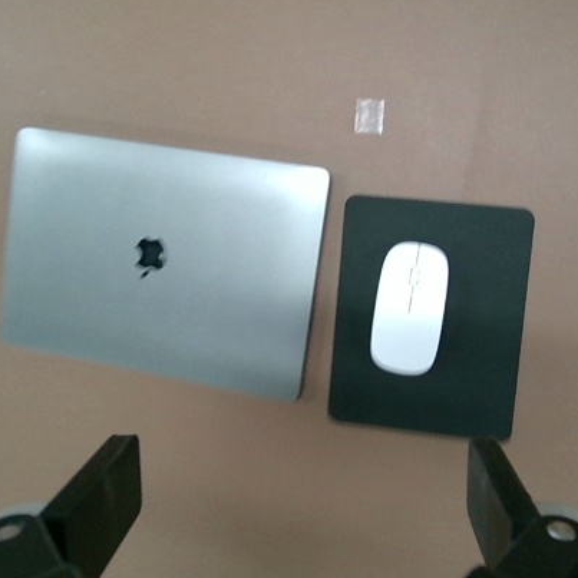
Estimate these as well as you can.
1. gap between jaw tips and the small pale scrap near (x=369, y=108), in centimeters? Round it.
The fingertips are 37 cm from the small pale scrap near (x=369, y=108).
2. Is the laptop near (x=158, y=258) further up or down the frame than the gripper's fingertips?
In the frame, the laptop near (x=158, y=258) appears further up.
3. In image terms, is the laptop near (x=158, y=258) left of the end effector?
yes
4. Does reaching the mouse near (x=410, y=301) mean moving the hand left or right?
Right!
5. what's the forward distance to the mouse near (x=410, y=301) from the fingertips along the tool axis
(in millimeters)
I'd say 308 mm.
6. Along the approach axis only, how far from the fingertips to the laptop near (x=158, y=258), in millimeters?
Roughly 349 mm ahead of the tips.
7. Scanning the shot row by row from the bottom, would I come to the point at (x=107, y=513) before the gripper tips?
Yes.
